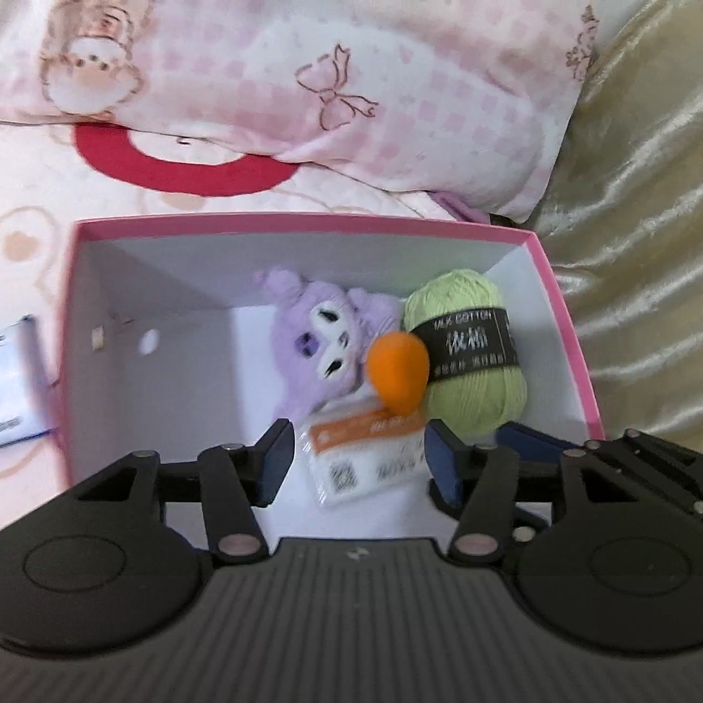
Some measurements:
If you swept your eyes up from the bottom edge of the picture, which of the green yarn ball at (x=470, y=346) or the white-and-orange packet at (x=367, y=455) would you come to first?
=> The white-and-orange packet
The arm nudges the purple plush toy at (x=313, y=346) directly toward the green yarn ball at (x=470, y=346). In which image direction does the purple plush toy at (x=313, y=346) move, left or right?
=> Right
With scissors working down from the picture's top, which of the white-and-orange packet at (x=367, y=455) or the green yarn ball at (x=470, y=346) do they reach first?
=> The green yarn ball
